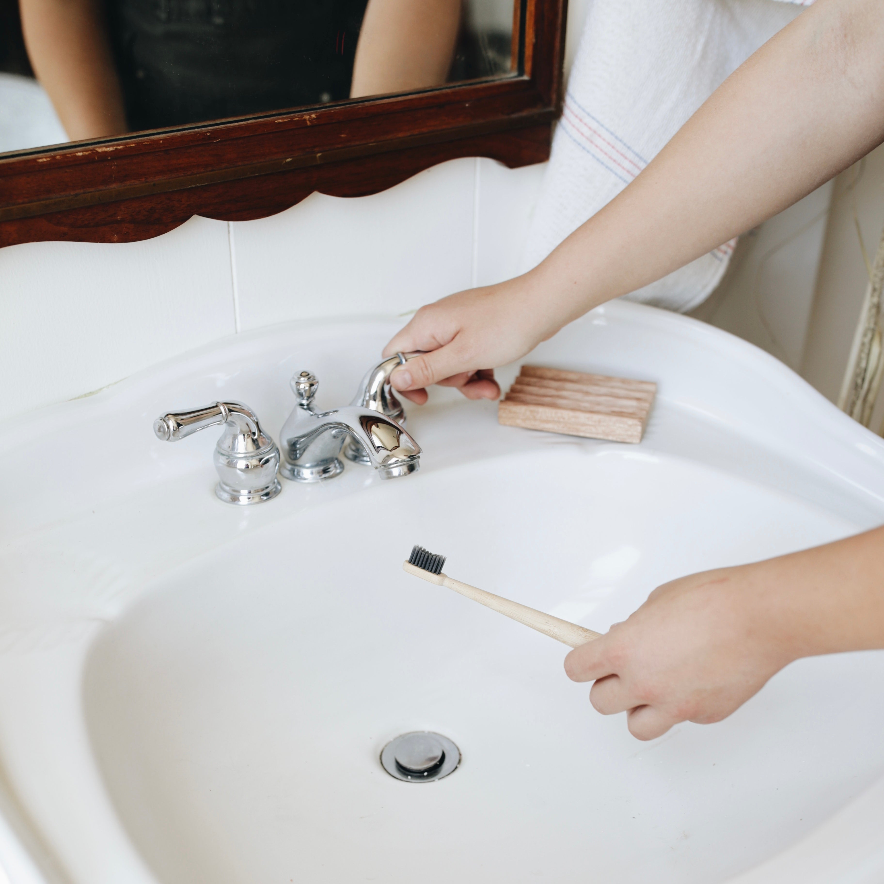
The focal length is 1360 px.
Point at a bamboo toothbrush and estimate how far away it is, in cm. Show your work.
Location: (498, 603)
Endpoints: (407, 560), (591, 640)
Apparent size = √((591 − 407)² + (640 − 560)²) = 201 px
Real size ≈ 12.3 cm
Depth = focal length × real size / apparent size = 1360 × 12.3 / 201 = 83.2 cm
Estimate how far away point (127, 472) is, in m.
0.978
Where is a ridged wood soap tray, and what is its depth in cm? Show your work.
Location: (577, 404)
Endpoints: (503, 399), (650, 409)
Apparent size = √((650 − 503)² + (409 − 399)²) = 147 px
Real size ≈ 11.7 cm
Depth = focal length × real size / apparent size = 1360 × 11.7 / 147 = 108.2 cm
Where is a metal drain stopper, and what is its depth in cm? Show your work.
Location: (420, 757)
Endpoints: (381, 758), (460, 755)
Apparent size = √((460 − 381)² + (758 − 755)²) = 79 px
Real size ≈ 5.5 cm
Depth = focal length × real size / apparent size = 1360 × 5.5 / 79 = 94.7 cm
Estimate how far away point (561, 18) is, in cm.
106.9
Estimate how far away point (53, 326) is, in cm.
93.1
